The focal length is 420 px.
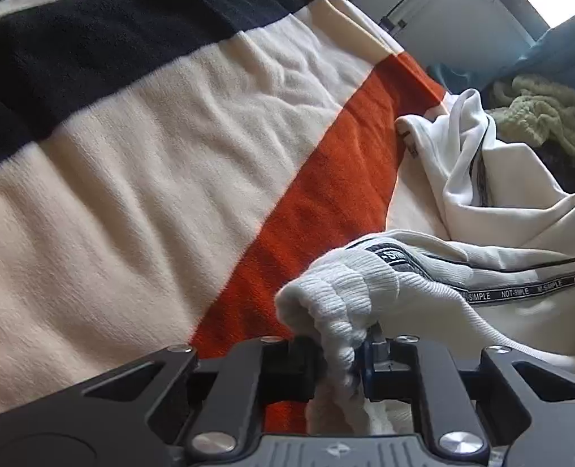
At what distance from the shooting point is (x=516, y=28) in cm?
141.4

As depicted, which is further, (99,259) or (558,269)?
(558,269)

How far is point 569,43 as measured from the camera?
4.183ft

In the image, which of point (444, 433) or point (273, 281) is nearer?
point (444, 433)

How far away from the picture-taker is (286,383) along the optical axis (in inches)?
3.92

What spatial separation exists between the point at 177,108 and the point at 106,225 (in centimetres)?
9.7

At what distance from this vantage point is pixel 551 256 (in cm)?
35.0

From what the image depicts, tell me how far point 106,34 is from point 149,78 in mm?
43

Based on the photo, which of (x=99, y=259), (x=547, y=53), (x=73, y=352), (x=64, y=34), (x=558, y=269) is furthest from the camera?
(x=547, y=53)

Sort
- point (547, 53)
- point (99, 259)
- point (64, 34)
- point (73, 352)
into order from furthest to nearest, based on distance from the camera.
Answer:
point (547, 53) → point (64, 34) → point (99, 259) → point (73, 352)

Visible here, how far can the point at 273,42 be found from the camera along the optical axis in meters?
0.360

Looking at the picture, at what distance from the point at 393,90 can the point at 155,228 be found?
1.321 feet

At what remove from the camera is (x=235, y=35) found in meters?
0.306

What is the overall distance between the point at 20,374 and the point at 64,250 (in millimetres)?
57

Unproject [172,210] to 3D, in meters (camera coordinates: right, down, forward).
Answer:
(-0.060, -0.012, 0.215)

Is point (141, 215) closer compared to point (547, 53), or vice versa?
point (141, 215)

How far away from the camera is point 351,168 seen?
1.150 feet

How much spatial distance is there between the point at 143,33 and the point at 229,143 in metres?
0.097

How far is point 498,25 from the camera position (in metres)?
1.436

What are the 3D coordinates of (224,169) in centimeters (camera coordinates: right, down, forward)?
(-3.9, -3.9, 25.5)

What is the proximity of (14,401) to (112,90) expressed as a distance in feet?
0.551

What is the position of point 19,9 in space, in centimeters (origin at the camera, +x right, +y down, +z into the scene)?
(-16.9, -13.2, 19.3)

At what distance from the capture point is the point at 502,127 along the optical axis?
4.068 feet
